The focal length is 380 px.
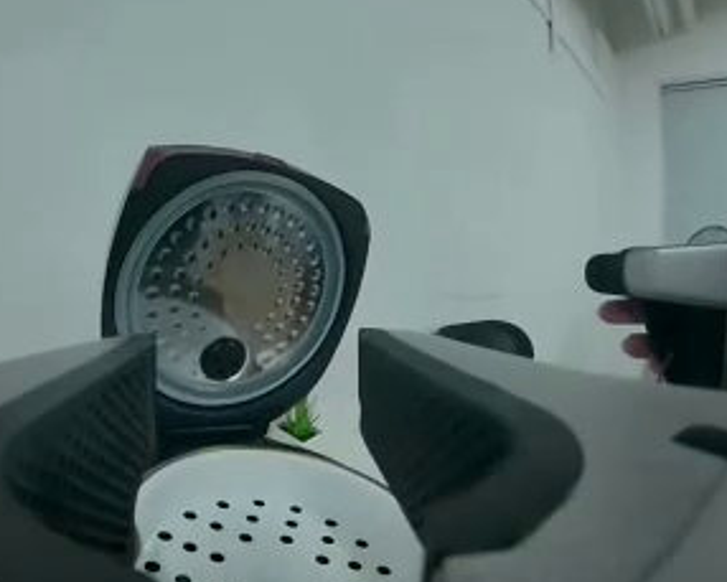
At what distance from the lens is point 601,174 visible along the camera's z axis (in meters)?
2.048

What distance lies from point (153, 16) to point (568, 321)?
6.683 ft

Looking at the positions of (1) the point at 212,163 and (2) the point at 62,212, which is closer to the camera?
(1) the point at 212,163

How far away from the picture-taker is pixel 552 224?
59.76 inches

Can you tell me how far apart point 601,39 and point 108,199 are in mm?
2912

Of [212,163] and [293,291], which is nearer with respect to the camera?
[212,163]

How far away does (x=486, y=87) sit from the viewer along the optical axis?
101.7cm

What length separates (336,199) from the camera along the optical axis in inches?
14.72

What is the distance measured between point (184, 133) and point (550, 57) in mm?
1564

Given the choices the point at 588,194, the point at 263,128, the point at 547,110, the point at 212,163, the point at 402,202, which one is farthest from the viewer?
the point at 588,194

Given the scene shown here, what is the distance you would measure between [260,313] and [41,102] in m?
0.366

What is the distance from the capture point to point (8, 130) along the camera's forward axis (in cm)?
29.5

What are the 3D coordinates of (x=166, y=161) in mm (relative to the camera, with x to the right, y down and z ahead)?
(-146, -91, 248)

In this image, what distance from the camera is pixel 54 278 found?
0.387 metres

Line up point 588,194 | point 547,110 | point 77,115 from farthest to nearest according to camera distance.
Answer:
point 588,194 > point 547,110 > point 77,115

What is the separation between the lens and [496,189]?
112.6 cm

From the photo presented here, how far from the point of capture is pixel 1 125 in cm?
28.7

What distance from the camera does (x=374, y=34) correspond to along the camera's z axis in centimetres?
67.2

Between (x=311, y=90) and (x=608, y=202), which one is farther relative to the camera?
(x=608, y=202)

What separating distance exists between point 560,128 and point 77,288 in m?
1.734

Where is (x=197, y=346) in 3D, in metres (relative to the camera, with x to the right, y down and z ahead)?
(-0.149, 0.058, 0.346)

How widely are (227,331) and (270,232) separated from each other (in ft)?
0.343

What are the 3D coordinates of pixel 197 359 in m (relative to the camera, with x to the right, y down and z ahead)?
(-0.150, 0.071, 0.350)
